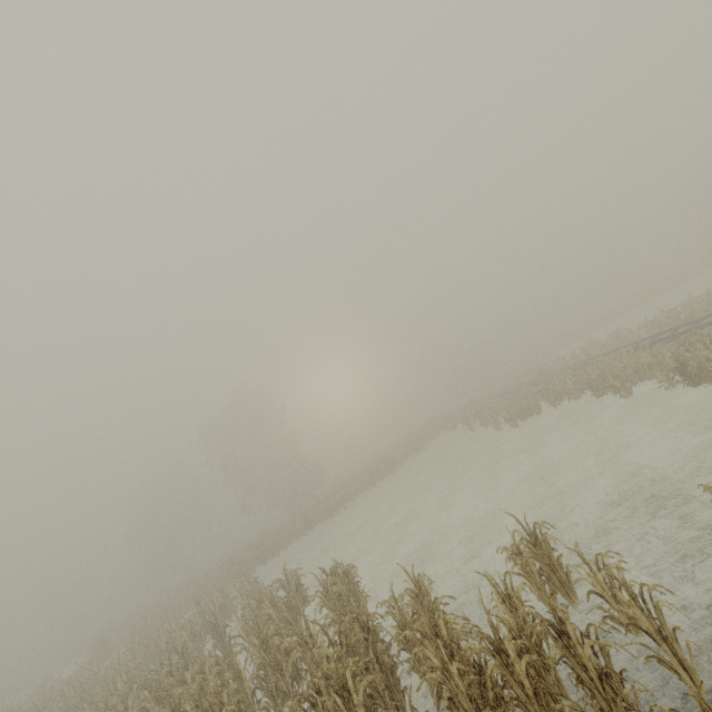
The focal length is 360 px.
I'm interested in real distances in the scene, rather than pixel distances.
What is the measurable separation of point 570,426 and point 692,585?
43.1 ft

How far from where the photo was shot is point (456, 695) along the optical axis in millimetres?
4680

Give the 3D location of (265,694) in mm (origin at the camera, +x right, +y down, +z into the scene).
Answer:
(-2119, 7917, 8320)

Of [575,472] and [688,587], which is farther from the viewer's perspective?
[575,472]

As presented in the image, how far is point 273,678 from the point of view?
815 cm

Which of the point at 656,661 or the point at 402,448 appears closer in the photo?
the point at 656,661

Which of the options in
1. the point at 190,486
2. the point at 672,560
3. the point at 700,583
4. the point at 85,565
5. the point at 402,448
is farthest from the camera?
the point at 85,565

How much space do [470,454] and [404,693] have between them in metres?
19.4

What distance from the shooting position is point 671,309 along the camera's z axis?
20781 mm

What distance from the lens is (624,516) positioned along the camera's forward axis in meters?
8.27

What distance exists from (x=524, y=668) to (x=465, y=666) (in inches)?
34.9

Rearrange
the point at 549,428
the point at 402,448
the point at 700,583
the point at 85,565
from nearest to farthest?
the point at 700,583 → the point at 549,428 → the point at 402,448 → the point at 85,565

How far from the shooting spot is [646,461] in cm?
1016

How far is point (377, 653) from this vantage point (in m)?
6.19
